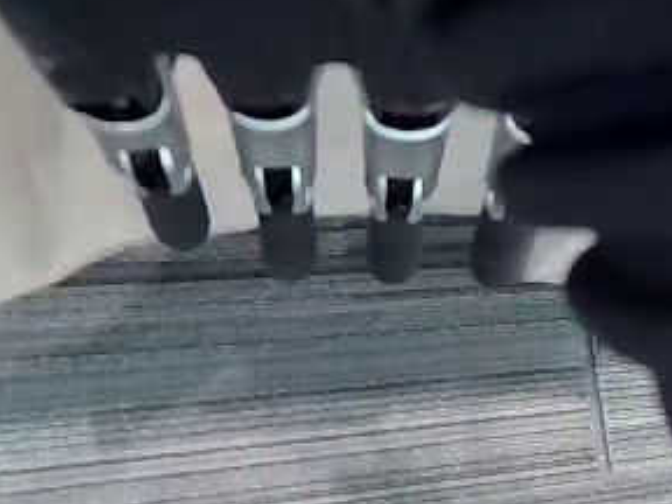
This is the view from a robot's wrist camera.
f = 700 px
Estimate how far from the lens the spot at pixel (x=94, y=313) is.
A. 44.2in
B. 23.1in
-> B. 23.1in
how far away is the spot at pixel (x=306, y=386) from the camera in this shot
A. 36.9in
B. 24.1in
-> B. 24.1in
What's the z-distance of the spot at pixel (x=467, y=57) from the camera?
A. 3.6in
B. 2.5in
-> B. 2.5in
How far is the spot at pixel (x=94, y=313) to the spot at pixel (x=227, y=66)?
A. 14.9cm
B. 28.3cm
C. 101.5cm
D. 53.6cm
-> D. 53.6cm
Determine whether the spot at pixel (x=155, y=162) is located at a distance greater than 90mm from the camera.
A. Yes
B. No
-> A. Yes
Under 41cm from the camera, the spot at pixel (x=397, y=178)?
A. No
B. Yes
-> B. Yes
